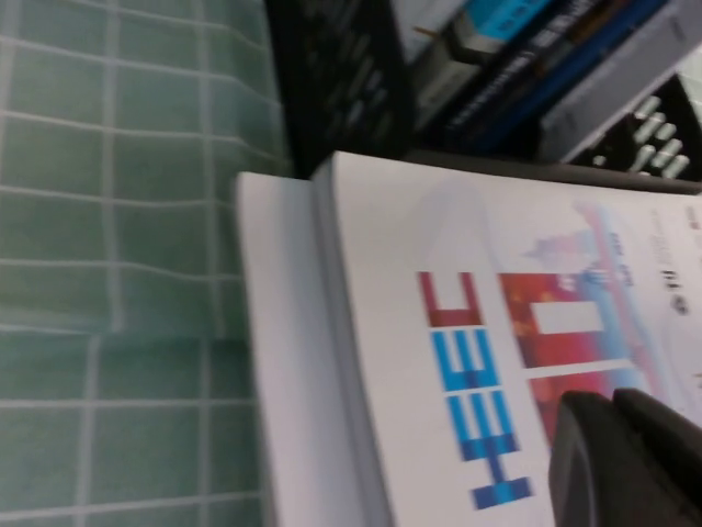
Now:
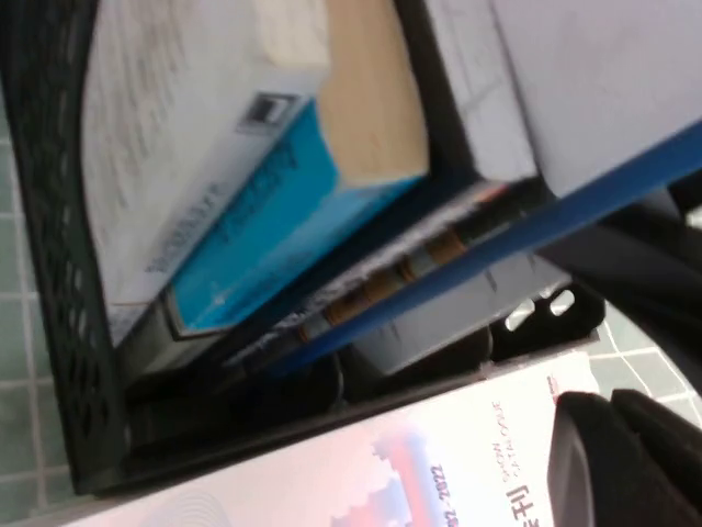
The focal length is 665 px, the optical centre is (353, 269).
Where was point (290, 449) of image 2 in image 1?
[516, 180]
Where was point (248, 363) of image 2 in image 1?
[478, 124]
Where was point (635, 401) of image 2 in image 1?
on the gripper
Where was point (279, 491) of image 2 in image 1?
[510, 205]
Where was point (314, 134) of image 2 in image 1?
out of view
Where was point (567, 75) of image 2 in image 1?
out of view
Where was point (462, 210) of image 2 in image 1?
out of view
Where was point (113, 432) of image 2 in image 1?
[405, 124]
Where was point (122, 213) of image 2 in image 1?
out of view
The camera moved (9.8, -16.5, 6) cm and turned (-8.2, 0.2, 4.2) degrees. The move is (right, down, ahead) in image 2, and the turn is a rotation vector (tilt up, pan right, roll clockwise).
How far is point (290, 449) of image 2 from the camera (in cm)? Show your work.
In image 1: (516, 180)
Lens distortion: small
Without the rotation = (516, 180) rotated by (8.2, -0.2, -4.2) degrees = (508, 69)
Parallax in y = 69 - 449 = -380 px
Pixels from centre = 69 - 269 = -200 px
Depth = (focal length * move down - pixels from centre * move ahead) / parallax = (665 * (-16.5) - (-200) * 6) / (-380) = (-10972.5 - (-1200)) / (-380) = -9772.5 / (-380) = 25.7 cm
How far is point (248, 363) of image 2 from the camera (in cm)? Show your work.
In image 1: (478, 124)
Lens distortion: small
Without the rotation = (478, 124) rotated by (8.2, -0.2, -4.2) degrees = (466, 11)
Parallax in y = 11 - 363 = -352 px
Pixels from centre = 11 - 269 = -258 px
Depth = (focal length * move down - pixels from centre * move ahead) / parallax = (665 * (-16.5) - (-258) * 6) / (-352) = (-10972.5 - (-1548)) / (-352) = -9424.5 / (-352) = 26.8 cm
